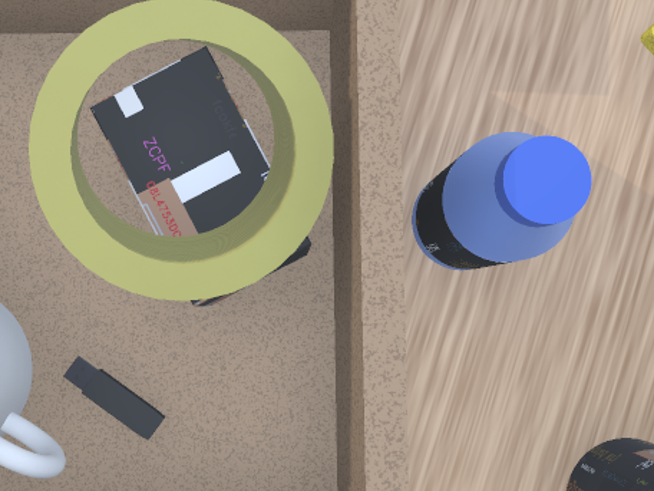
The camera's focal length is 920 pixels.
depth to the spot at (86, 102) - 18 in.
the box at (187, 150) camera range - 15 in.
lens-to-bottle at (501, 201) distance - 13 in.
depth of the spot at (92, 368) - 17 in.
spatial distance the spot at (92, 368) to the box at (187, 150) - 5 in.
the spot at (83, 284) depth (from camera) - 18 in.
